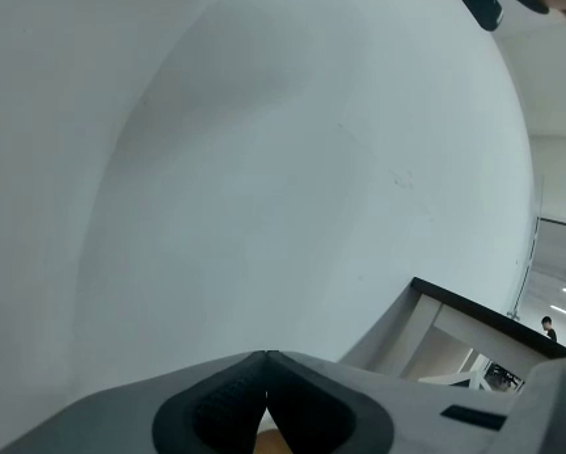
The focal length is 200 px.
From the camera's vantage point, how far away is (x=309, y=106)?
0.885ft

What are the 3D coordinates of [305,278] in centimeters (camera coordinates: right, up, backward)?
(3.5, -7.6, -28.6)

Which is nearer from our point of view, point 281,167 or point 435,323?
point 281,167

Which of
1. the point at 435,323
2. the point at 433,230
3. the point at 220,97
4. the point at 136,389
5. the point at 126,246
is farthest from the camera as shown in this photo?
the point at 433,230

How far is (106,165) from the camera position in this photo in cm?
17.8

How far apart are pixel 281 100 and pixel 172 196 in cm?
18.9

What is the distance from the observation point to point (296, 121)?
264 millimetres

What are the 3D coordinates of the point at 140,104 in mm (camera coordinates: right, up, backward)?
(-161, 152, -186)

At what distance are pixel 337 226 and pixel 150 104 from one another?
30.0cm

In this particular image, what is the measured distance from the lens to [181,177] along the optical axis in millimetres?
213

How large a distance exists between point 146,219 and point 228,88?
0.626ft

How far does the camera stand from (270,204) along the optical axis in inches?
10.15

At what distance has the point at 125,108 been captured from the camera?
177 millimetres

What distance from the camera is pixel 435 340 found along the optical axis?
0.359 metres

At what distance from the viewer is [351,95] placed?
294 mm

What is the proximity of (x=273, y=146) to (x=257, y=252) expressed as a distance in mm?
140

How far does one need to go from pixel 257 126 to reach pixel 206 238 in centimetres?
15.5

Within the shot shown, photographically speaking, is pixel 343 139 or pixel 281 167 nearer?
pixel 281 167

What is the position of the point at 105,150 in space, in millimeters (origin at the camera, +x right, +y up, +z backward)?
(-198, 96, -172)

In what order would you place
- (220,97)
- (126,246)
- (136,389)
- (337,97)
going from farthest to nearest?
(337,97) → (220,97) → (126,246) → (136,389)

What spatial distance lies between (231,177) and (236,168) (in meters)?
0.013

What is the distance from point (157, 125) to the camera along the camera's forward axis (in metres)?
0.197

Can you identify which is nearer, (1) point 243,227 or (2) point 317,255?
(1) point 243,227
